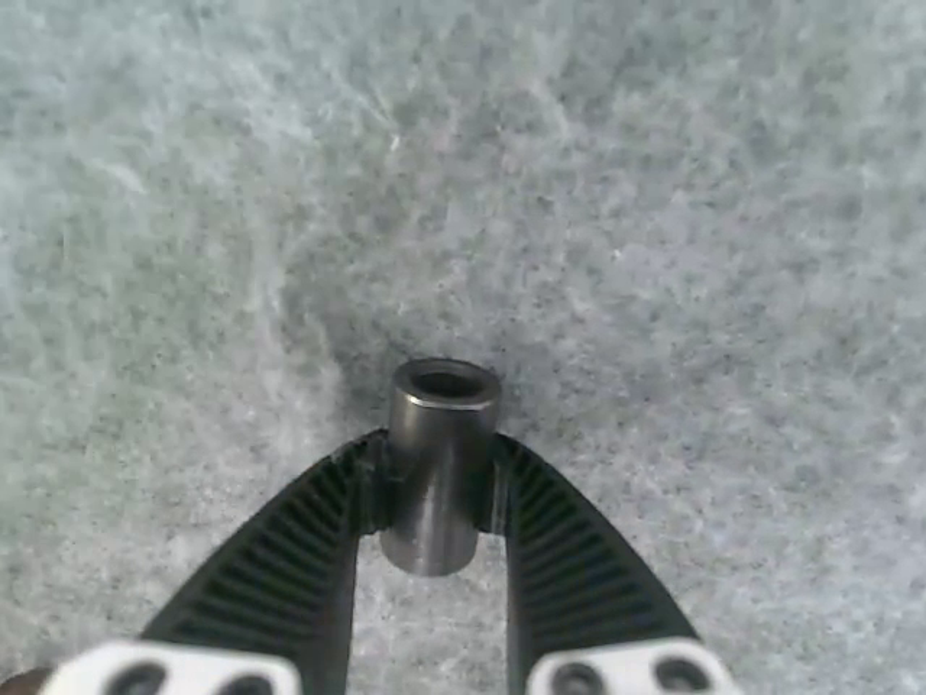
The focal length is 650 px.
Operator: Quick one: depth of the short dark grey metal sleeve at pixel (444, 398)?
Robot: 4 inches.
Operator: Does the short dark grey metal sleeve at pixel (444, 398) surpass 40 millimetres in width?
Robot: Nope.
